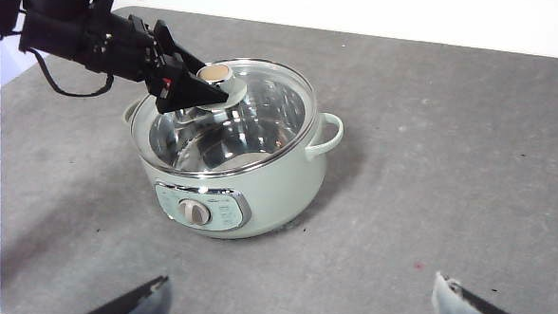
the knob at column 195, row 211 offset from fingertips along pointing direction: 13.7 inches
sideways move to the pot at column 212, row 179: 4.3 inches left
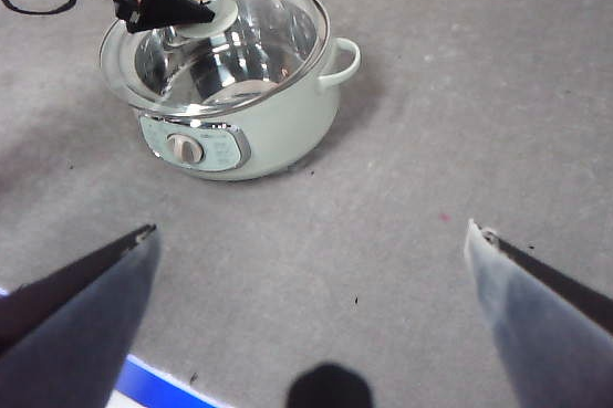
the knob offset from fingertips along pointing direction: 13.8 inches
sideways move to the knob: 5.4 inches left
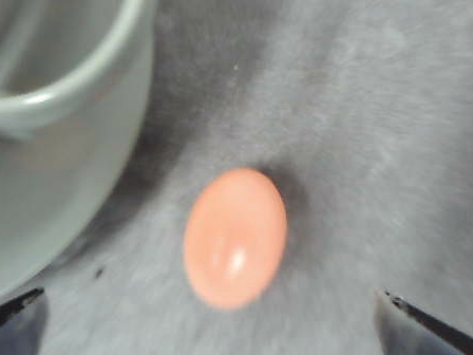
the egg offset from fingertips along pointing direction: 2.4 inches
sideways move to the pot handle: 2.1 inches left
